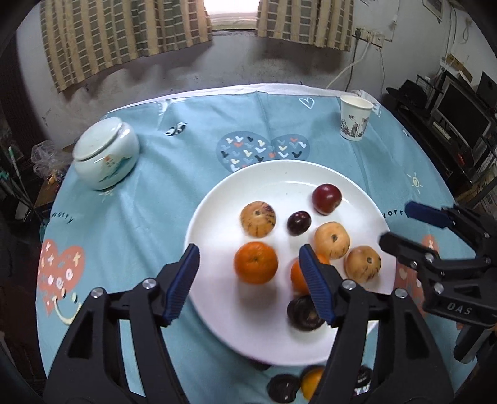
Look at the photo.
Is the orange tangerine at (x=256, y=263)'s pixel column index in the image higher than the paper cup's?
Answer: no
After rotating the photo 90 degrees counterclockwise, is the lidded ceramic jar lower or higher than the dark purple fruit at (x=303, y=312)?
Answer: lower
Suppose you skip the paper cup except when it is nearer the camera than the dark purple fruit at (x=303, y=312). Do you skip the paper cup?
Answer: yes
If the camera focused exactly on the paper cup, would the orange tangerine at (x=256, y=263) be blurred because it lies behind the focus or in front of the focus?
Answer: in front of the focus
Would you need to add to the paper cup's x-coordinate to reach the centre's x?
Answer: no
Which way should the camera pan to push the lidded ceramic jar out of the frame as quickly as possible: right or left?
Answer: right
